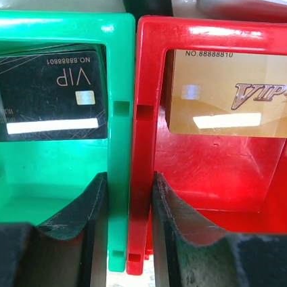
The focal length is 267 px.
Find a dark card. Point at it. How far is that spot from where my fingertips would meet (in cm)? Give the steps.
Where the fingertips would meet: pixel (130, 179), depth ≈ 14.9 cm
Dark card: pixel (36, 96), depth ≈ 14.8 cm
Ahead = object depth - fingertip depth = 14.8 - 14.9 = -0.1 cm
Right of the fingertips ≈ -5.2 cm
Down from the fingertips ≈ -4.6 cm
Straight-line distance = √(ahead² + right² + down²) = √((-0.1)² + (-5.2)² + (-4.6)²) = 6.9 cm
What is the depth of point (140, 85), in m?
0.10
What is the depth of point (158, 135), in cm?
18.9
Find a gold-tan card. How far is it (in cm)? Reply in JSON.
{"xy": [246, 93], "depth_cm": 13.9}
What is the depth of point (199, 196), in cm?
21.9
